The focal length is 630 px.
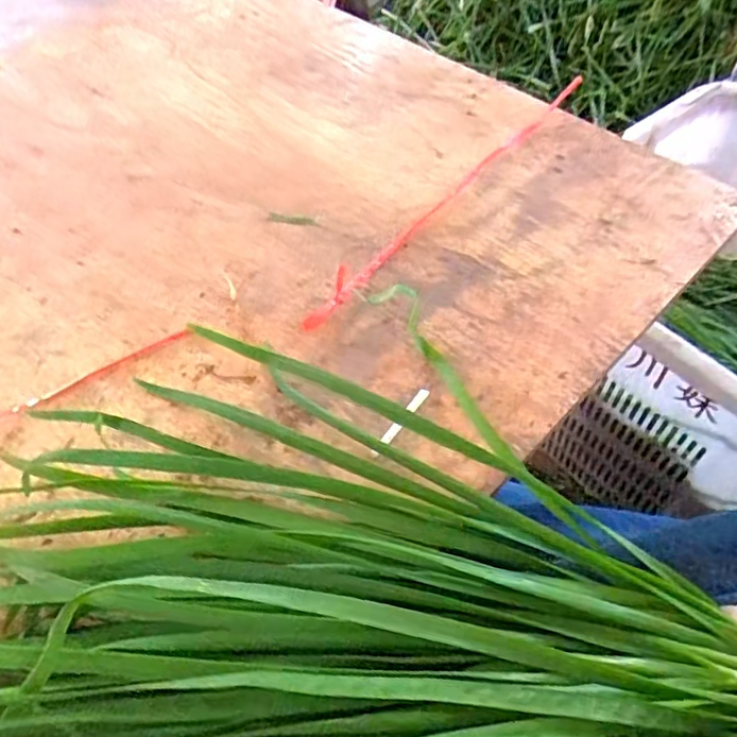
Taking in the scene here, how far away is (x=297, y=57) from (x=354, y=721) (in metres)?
0.55

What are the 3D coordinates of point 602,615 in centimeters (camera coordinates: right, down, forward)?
(10.7, 11.2, 28.2)

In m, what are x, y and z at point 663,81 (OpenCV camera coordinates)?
(0.606, -0.590, 1.309)

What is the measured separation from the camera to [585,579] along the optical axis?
11.70 inches

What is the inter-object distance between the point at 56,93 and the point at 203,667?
20.09 inches

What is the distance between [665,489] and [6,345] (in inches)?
25.81

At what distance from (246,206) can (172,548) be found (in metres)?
0.27

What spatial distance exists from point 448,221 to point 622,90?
1.09 m

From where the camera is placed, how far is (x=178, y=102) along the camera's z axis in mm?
541

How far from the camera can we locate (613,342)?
38.0 cm

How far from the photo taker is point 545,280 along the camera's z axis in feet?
1.35

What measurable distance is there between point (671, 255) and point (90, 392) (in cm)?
38.0

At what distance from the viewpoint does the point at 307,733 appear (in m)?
0.24

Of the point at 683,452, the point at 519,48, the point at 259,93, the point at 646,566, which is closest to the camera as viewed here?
the point at 646,566

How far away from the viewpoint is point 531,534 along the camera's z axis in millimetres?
300

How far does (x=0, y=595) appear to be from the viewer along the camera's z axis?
0.26 metres

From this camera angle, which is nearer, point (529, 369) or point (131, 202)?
point (529, 369)

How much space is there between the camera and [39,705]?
8.82 inches

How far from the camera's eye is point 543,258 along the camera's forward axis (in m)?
0.42

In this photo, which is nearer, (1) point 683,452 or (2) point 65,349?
(2) point 65,349

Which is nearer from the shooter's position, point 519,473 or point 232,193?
point 519,473

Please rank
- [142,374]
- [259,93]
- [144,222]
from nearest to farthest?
[142,374], [144,222], [259,93]

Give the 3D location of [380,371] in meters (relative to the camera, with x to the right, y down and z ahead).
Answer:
(0.007, 0.002, 0.367)
